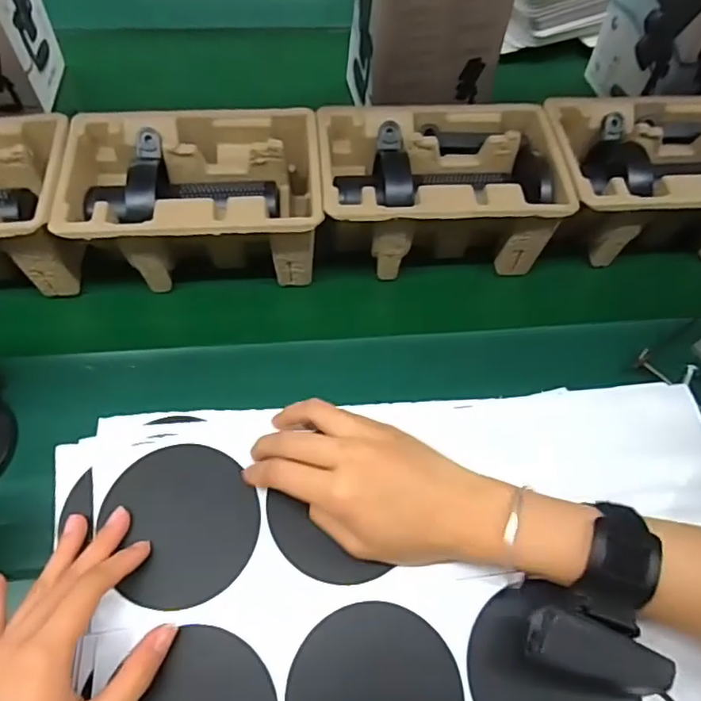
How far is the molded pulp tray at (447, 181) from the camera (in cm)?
57.6
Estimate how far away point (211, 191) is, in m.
0.505
